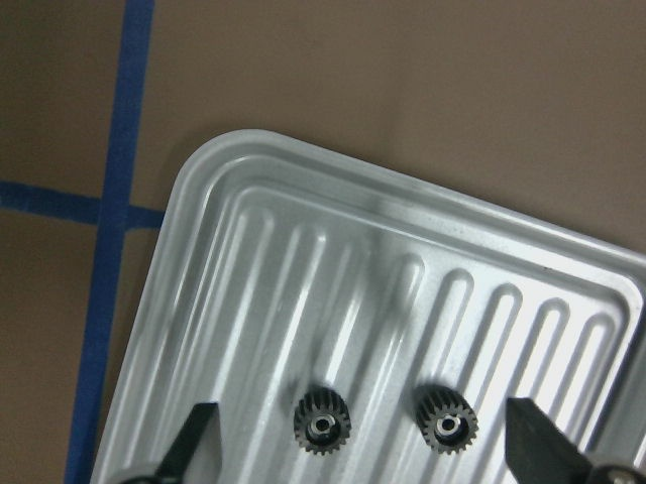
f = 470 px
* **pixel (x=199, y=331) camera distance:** 18.0 centimetres
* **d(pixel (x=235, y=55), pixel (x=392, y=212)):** 8.1 centimetres
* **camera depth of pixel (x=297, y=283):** 18.0 centimetres
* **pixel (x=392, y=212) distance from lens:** 17.7 centimetres
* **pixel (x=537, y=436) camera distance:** 12.3 centimetres
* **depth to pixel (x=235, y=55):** 16.9 centimetres
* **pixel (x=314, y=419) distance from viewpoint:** 17.7 centimetres
